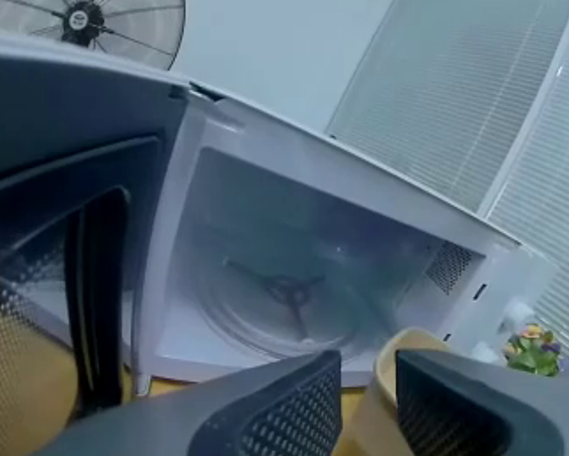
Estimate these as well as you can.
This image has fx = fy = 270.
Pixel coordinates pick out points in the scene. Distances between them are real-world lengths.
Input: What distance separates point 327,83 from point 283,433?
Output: ~169.5 cm
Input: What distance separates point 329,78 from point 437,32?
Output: ~66.9 cm
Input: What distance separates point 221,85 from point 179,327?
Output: ~144.3 cm
